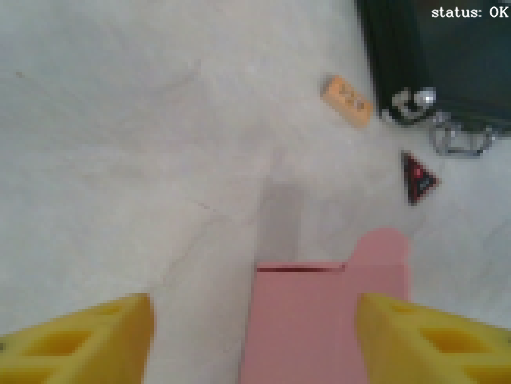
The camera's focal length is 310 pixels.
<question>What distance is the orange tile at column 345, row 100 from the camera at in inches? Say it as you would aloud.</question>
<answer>Fourteen inches</answer>
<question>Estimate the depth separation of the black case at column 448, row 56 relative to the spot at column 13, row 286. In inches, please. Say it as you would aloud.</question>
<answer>Seven inches</answer>
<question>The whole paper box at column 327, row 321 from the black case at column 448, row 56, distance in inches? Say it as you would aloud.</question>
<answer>Fourteen inches</answer>
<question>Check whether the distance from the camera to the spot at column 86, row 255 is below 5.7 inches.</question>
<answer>No</answer>
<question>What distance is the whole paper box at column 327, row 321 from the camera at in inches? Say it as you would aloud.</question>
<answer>Seven inches</answer>
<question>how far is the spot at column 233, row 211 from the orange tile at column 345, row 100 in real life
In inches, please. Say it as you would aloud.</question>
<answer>Seven inches</answer>
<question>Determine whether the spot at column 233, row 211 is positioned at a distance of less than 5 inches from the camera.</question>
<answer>No</answer>
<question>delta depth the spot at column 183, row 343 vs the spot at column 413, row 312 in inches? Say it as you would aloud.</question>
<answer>Six inches</answer>
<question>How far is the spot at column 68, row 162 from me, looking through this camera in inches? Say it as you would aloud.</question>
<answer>Nine inches</answer>
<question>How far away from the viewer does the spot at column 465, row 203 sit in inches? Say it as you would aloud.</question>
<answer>Seventeen inches</answer>
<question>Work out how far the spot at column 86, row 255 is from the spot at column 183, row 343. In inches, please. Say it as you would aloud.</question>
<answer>Four inches</answer>
